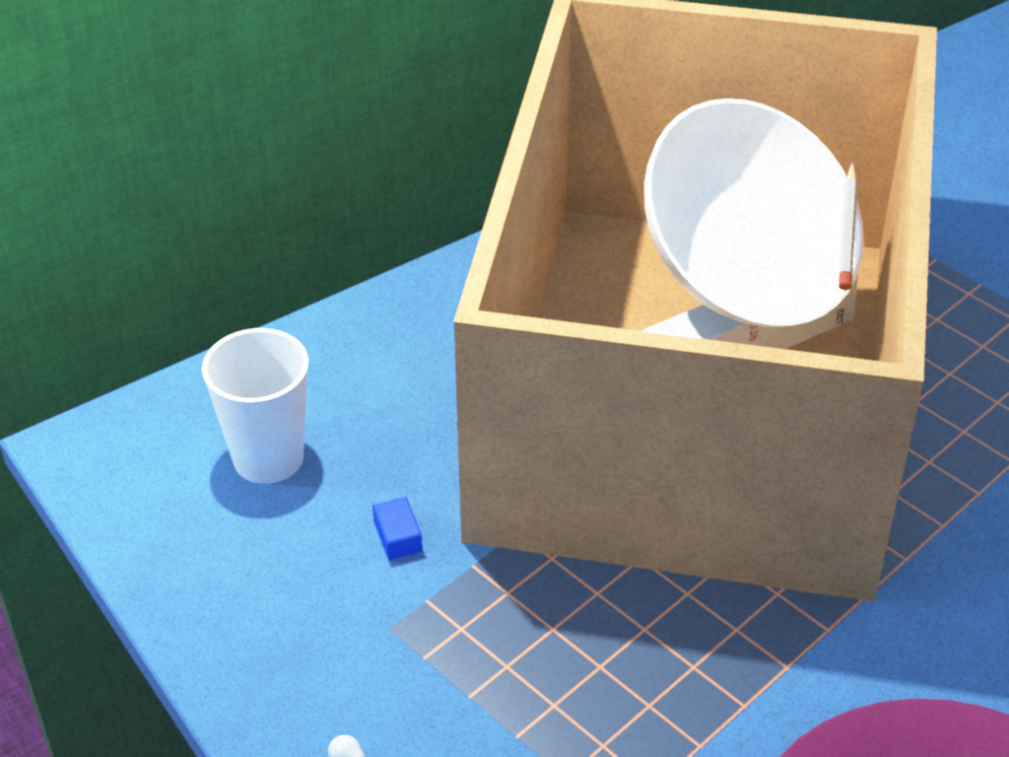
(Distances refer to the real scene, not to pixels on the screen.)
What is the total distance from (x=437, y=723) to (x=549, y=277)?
1.498 feet

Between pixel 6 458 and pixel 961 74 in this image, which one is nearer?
pixel 6 458

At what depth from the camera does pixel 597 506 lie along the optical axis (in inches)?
49.72

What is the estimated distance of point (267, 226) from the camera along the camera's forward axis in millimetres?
1611

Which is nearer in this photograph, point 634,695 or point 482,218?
point 634,695

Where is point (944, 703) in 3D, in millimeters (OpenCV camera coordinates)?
(290, 214, 1186)

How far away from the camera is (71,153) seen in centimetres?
144.1

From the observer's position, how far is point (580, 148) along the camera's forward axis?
1.534m

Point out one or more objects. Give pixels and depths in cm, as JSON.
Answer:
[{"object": "pencil", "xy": [847, 231], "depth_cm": 133.9}, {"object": "bowl", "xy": [749, 213], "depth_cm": 138.5}]

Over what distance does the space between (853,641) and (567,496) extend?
0.733 ft

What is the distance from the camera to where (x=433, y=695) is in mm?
1222

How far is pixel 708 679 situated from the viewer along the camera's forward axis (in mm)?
1230

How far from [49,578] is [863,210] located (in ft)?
2.736

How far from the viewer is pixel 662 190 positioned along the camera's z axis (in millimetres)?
1348

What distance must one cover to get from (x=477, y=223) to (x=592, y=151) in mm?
261

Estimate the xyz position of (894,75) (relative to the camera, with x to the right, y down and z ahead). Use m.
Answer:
(0.309, -0.240, 1.425)

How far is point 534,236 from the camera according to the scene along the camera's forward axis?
140.0 centimetres

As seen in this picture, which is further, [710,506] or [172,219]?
[172,219]
